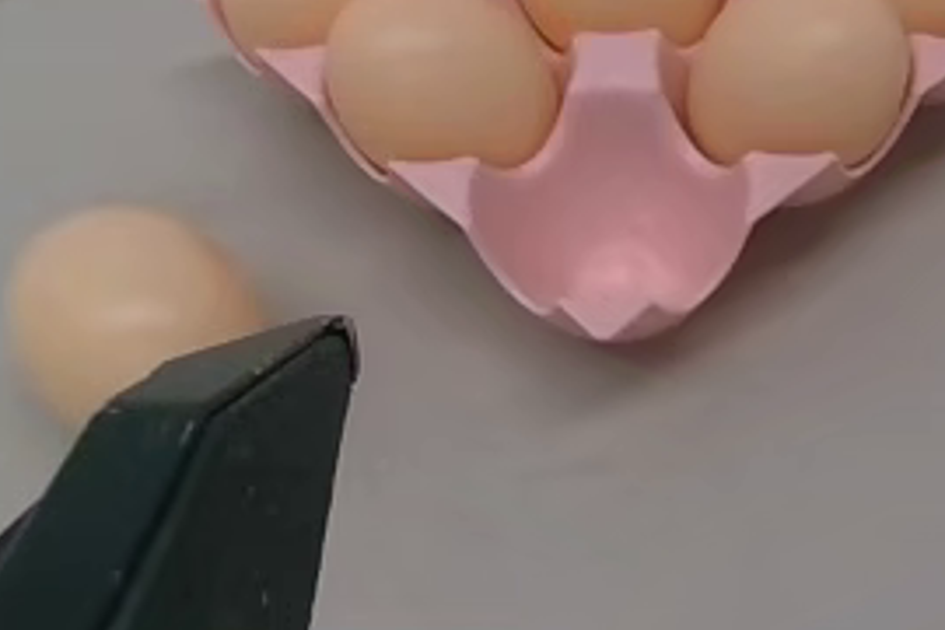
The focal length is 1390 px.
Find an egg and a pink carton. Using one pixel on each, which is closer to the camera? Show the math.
Egg: pixel (120, 292), depth: about 22.5 cm
Pink carton: pixel (617, 229), depth: about 25.5 cm
Compare the depths: 22.5 < 25.5
Closer: egg
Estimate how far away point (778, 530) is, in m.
0.222
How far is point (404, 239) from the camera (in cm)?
26.9
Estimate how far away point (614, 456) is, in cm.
23.3
